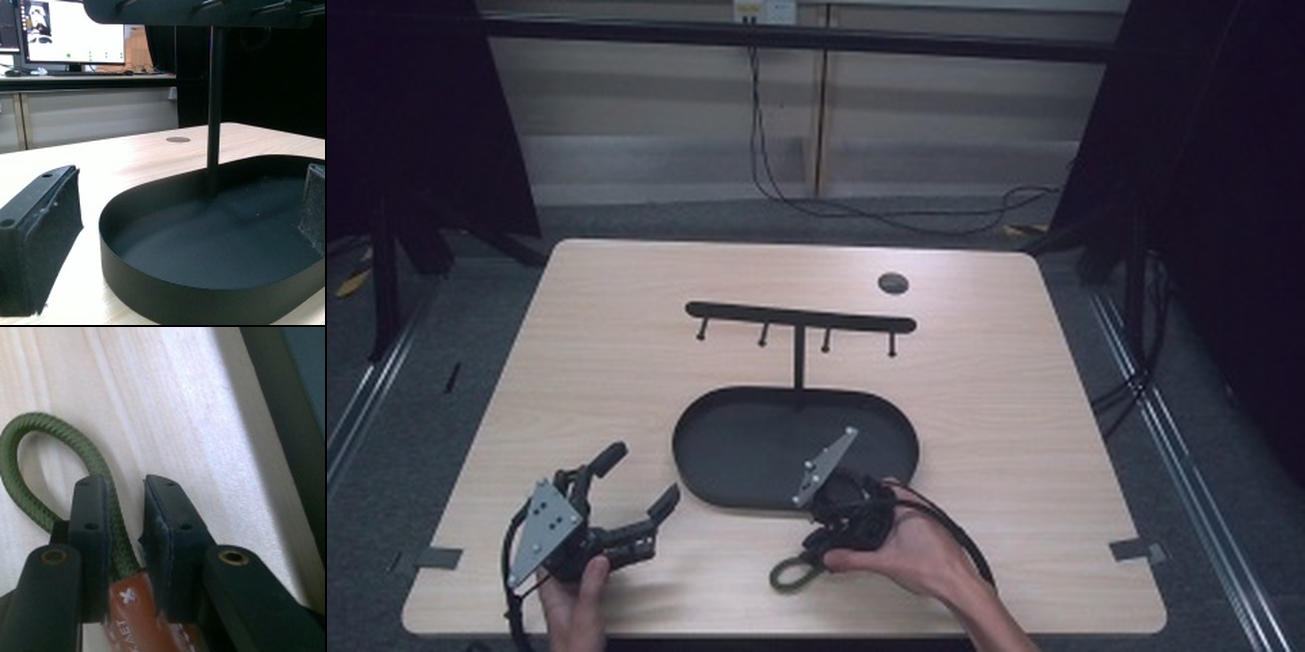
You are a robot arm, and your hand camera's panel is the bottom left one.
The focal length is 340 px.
Along the viewing direction, how far away is pixel (x=97, y=349), in millimeters? Tell me briefly. -> 123 mm from the camera.
Along the viewing direction, how far away is pixel (x=184, y=432), in millimeters? Tell me briefly. -> 120 mm from the camera.
Along the viewing direction, how far away is the orange-brown leather tag at pixel (x=132, y=607), in millimeters? Tell me briefly. -> 85 mm from the camera.
Along the viewing direction, how far away is pixel (x=46, y=431), in millimeters? Tell me briefly. -> 109 mm from the camera.
Along the viewing direction, how far away is pixel (x=319, y=334), in millimeters? Tell me briefly. -> 123 mm from the camera.
Along the viewing direction, how far away is pixel (x=314, y=580), in millimeters? Tell me briefly. -> 114 mm from the camera.
